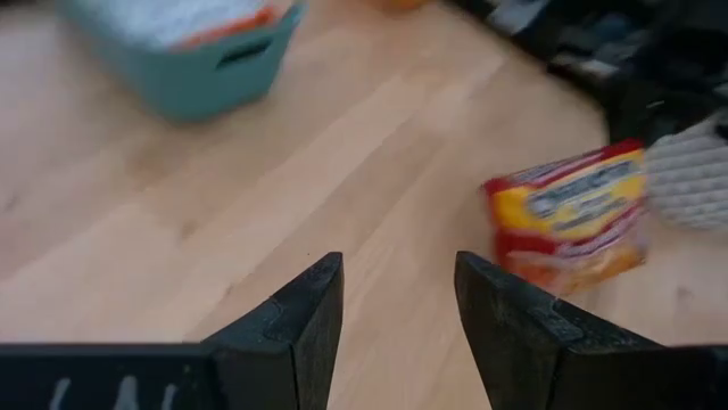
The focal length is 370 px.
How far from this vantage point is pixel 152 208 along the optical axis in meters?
0.244

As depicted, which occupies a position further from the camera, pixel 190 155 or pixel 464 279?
pixel 190 155

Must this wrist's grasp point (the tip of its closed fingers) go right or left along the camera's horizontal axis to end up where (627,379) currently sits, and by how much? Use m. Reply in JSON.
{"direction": "right", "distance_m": 0.022}

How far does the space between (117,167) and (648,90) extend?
400mm

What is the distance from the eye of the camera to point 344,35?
16.86 inches

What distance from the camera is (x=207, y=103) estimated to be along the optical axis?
0.279 m

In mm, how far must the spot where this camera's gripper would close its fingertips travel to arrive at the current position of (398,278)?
170

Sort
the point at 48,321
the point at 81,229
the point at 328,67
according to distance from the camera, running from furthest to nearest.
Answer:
the point at 328,67
the point at 81,229
the point at 48,321

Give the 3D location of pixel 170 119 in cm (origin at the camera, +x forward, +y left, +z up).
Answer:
(28.1, 15.1, 6.9)

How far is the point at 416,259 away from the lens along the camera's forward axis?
0.955 ft

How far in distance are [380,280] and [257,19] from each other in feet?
0.746

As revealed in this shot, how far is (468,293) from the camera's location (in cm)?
9.4

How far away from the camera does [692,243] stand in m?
0.429

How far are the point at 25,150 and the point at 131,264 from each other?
0.108 m

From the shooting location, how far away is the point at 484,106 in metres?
0.442

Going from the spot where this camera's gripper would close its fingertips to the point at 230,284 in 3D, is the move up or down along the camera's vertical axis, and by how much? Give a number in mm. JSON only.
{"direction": "down", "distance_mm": 29}

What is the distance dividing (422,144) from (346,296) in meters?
0.183

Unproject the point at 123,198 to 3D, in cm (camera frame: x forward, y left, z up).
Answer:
(24.1, 16.1, 0.7)

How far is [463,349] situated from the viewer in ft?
0.858

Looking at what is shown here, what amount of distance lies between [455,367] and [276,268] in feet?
0.459

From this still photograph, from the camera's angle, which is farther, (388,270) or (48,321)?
(388,270)

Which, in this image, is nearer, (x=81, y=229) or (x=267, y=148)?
(x=81, y=229)

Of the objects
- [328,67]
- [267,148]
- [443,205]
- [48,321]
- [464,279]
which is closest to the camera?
[464,279]

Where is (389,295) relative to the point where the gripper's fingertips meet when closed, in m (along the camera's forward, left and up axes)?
(0.156, -0.006, -0.043)

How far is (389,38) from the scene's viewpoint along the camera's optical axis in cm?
45.7

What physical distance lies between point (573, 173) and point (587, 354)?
258 millimetres

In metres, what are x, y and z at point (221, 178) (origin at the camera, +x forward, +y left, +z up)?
(0.274, 0.108, 0.023)
